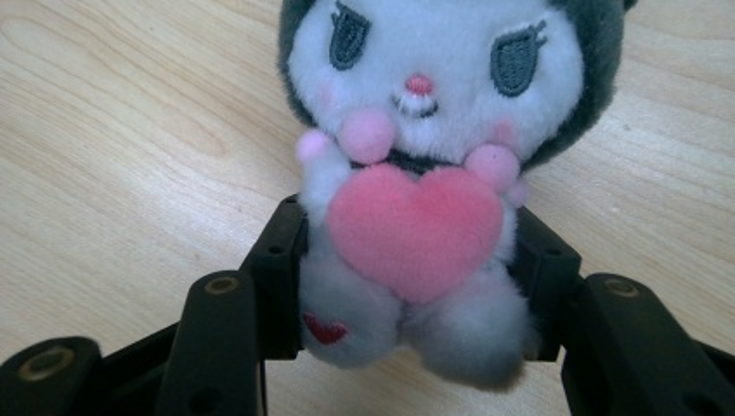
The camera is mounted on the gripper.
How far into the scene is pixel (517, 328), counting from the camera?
approx. 7 centimeters
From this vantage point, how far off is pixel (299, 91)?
approx. 7 centimeters
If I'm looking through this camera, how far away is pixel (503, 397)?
approx. 13 centimeters
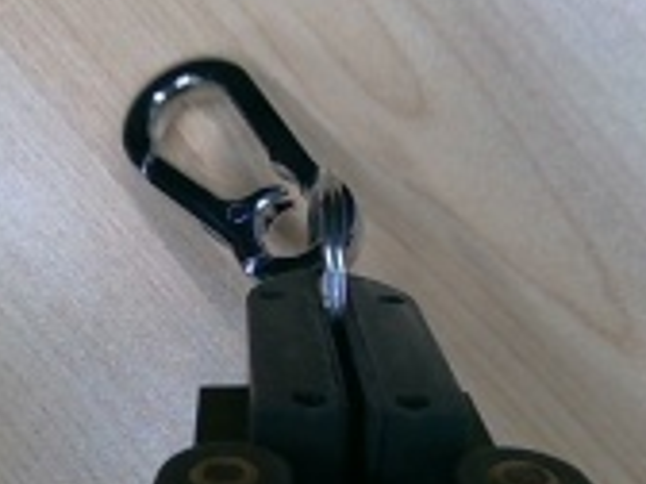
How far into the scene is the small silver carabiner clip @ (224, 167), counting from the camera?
approx. 14 centimeters
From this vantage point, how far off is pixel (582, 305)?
approx. 14 centimeters
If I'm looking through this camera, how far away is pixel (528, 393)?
approx. 13 centimeters
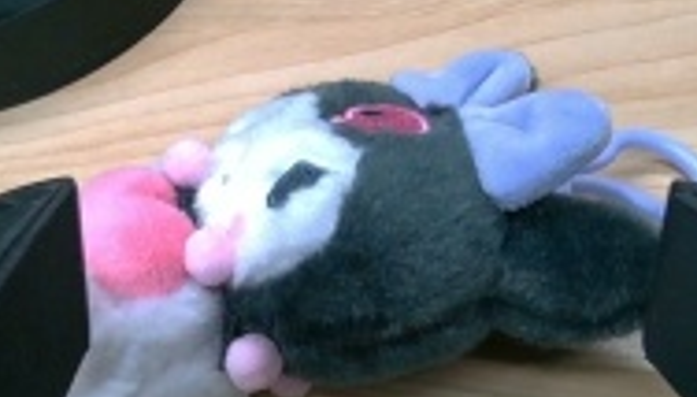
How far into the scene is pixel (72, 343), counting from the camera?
approx. 10 centimeters
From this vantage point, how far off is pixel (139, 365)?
approx. 14 centimeters
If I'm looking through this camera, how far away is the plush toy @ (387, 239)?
approx. 13 centimeters
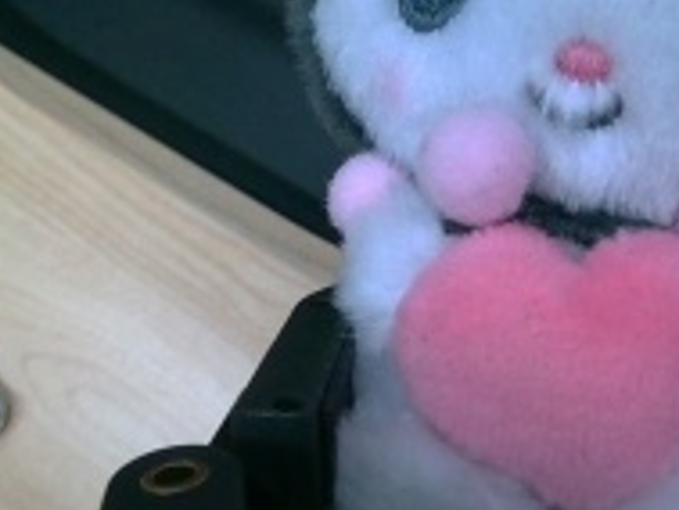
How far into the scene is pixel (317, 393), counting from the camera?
approx. 8 centimeters
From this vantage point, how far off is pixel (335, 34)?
approx. 7 centimeters
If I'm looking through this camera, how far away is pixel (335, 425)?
approx. 8 centimeters
